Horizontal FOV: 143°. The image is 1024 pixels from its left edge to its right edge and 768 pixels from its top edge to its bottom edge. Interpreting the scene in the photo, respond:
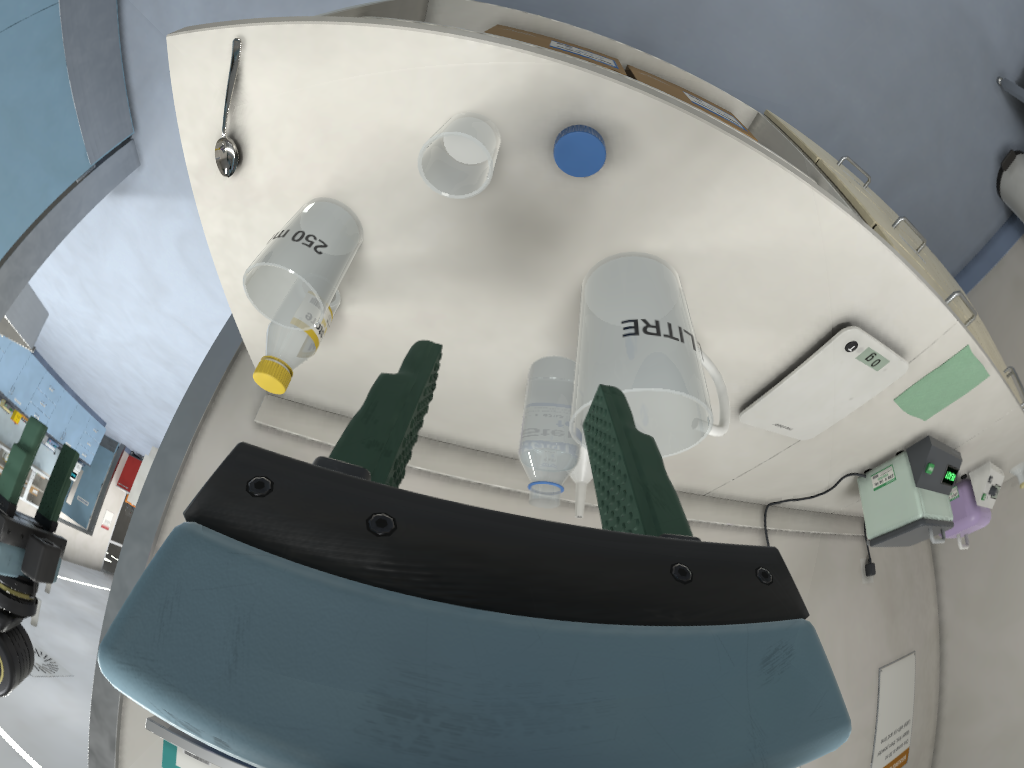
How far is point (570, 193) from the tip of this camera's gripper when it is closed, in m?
0.218

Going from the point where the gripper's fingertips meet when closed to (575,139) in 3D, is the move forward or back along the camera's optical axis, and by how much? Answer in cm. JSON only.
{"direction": "forward", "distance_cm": 9.5}

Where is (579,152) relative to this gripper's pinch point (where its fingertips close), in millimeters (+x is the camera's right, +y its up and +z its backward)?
(46, 165, -103)

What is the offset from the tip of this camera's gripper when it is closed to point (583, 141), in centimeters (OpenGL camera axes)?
(4.8, 17.0, -9.5)

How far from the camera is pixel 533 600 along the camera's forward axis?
2.04 inches

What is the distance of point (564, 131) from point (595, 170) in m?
0.037

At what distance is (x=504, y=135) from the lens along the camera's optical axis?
26.6cm

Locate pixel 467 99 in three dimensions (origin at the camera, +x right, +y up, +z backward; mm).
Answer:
(-32, 204, -244)

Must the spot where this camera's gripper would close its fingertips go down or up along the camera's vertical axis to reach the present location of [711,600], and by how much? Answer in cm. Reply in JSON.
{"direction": "down", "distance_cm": 3.6}

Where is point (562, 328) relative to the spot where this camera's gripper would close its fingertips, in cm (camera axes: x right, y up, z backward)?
(5.3, 6.1, -28.2)

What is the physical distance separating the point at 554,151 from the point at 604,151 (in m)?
0.036

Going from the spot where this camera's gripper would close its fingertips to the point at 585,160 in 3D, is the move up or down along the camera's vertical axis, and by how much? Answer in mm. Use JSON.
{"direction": "up", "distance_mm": 161}

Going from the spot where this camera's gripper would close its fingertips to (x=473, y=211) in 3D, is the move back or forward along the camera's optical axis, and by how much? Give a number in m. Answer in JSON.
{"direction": "forward", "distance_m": 0.174}

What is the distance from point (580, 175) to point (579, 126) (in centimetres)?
3.7

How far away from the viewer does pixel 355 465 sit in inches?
3.06

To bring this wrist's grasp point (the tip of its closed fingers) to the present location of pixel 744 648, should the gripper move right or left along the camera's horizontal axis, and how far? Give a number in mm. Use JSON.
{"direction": "right", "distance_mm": 35}

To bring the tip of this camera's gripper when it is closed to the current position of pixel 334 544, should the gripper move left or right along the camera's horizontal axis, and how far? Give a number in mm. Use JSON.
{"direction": "left", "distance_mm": 26}

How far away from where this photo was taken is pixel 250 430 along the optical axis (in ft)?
2.058

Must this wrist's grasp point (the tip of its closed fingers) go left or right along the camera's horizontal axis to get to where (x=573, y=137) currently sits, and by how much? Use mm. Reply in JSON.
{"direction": "right", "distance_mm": 41}

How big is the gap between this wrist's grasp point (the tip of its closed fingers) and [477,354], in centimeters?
34.4
